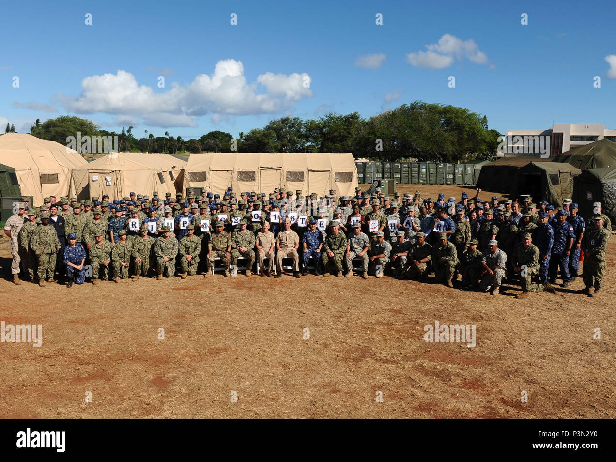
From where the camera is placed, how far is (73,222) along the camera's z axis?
12955 millimetres

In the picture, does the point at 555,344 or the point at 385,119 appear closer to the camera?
the point at 555,344

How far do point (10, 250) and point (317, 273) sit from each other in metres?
10.9

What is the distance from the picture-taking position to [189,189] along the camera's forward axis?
94.8 ft

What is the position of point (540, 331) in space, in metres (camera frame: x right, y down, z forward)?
(4.26, 1.84, 8.49)

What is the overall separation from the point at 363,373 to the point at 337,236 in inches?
242

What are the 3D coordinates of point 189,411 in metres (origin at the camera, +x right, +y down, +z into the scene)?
(-1.45, 2.22, 5.69)

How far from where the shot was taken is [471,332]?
844 centimetres

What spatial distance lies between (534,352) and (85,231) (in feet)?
36.3

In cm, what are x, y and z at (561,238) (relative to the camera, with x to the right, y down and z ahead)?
(624, 17, 1140)

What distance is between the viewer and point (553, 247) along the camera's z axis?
11.4m

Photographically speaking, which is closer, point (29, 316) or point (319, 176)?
point (29, 316)

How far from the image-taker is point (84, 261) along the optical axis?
12.0 m

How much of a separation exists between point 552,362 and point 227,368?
5003 mm

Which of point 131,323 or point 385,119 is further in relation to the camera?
point 385,119

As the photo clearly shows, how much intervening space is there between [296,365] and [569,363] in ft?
13.8

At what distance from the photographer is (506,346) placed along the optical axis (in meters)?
7.79

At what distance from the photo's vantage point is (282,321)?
9054mm

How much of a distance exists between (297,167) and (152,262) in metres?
18.5

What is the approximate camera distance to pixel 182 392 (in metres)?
6.20

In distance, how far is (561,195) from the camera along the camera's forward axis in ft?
92.6
